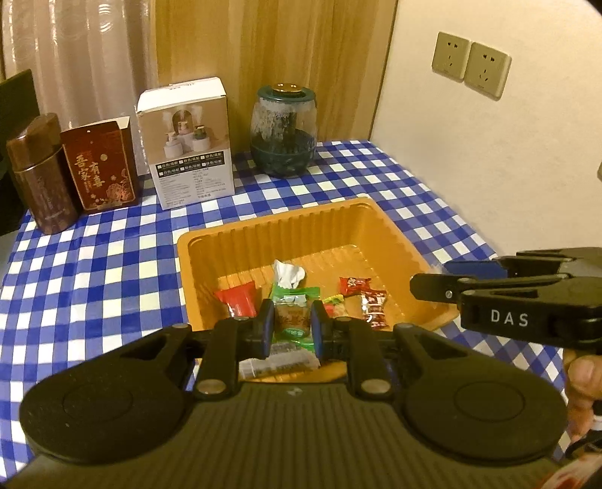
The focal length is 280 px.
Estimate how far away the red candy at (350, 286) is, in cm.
35.2
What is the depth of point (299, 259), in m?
0.389
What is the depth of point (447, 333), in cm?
31.4
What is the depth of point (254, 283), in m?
0.331
